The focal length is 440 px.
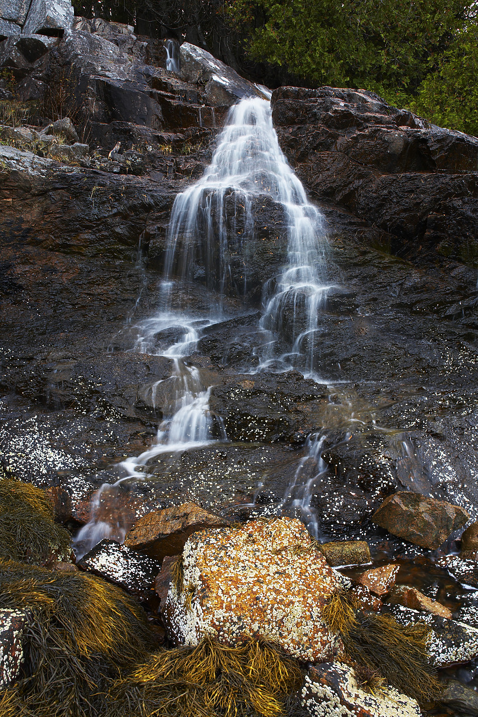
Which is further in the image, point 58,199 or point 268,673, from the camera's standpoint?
point 58,199

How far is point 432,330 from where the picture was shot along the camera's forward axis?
7.04 metres

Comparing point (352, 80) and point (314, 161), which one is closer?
point (314, 161)

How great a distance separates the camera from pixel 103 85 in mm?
11414

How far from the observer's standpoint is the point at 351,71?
48.7 ft

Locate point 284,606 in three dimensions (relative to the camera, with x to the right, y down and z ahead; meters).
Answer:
(0.29, 1.58, 2.80)

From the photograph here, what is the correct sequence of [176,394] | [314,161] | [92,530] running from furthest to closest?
[314,161] → [176,394] → [92,530]

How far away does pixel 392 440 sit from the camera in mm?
4789

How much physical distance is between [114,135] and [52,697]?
11.4 m

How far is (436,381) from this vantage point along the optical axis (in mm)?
6086

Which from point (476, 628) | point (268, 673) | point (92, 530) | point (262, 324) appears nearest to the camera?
point (268, 673)

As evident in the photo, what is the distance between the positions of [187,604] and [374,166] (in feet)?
29.7

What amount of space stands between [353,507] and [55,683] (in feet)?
9.58

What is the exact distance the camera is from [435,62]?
13.7 m

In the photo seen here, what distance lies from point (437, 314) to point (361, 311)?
122cm

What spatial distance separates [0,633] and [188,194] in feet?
27.1

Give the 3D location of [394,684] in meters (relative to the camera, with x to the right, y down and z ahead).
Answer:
(0.95, 1.99, 2.67)

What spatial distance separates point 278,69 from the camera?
53.7 ft

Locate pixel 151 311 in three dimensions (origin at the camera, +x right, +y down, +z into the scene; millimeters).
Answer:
(-1632, -868, 8133)

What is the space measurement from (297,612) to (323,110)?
1073 cm

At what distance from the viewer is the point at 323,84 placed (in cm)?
1399

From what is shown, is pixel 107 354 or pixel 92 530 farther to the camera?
pixel 107 354

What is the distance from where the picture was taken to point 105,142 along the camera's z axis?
35.8ft
